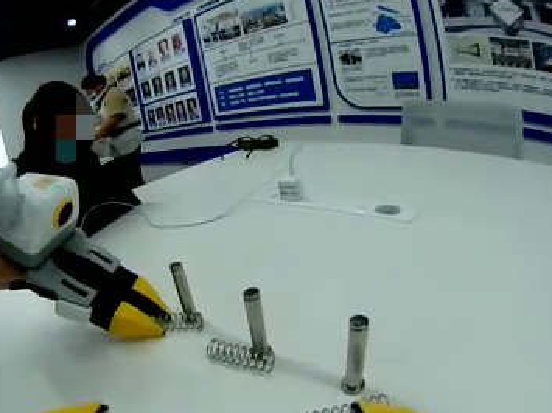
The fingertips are 69 millimetres off the tabletop.
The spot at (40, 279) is 81 millimetres above the tabletop.
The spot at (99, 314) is 40 millimetres above the tabletop.
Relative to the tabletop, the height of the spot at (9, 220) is 139 millimetres.
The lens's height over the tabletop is 178 millimetres.
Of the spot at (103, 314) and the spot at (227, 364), the spot at (227, 364) is lower.
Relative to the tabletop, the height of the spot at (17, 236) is 125 millimetres.
